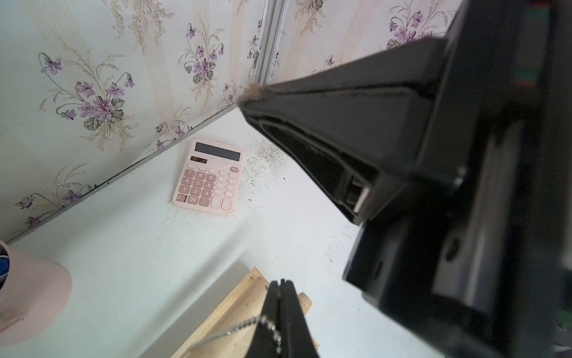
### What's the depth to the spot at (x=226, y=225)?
40.2 cm

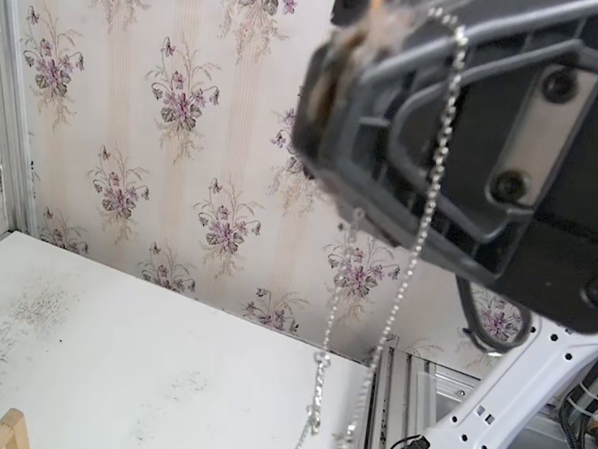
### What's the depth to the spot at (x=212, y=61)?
73.2 cm

